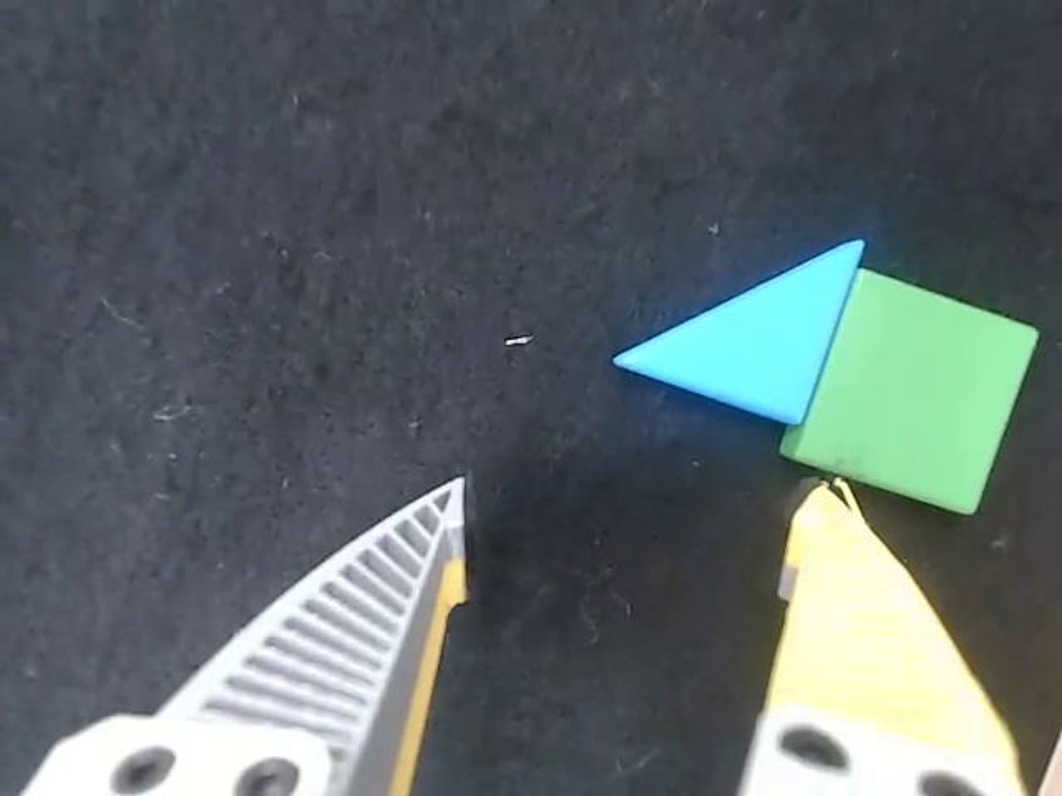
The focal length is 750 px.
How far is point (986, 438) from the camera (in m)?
0.131
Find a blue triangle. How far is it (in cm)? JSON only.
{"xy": [757, 340], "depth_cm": 12.8}
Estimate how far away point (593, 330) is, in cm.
13.5
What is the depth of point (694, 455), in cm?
13.8
